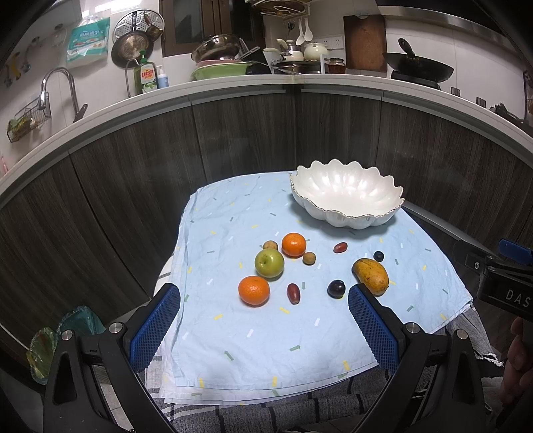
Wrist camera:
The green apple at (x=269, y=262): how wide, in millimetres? 47 mm
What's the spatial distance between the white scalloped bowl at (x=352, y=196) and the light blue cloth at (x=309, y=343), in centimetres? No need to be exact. 41 cm
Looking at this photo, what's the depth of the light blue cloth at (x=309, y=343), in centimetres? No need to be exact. 24 cm
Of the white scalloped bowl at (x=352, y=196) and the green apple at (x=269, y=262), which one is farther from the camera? The white scalloped bowl
